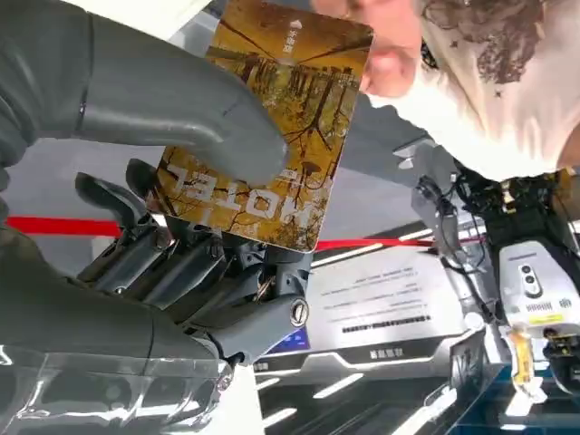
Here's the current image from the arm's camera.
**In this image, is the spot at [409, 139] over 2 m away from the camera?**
yes

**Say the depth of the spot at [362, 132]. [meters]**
approx. 2.77 m

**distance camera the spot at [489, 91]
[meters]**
approx. 0.63 m

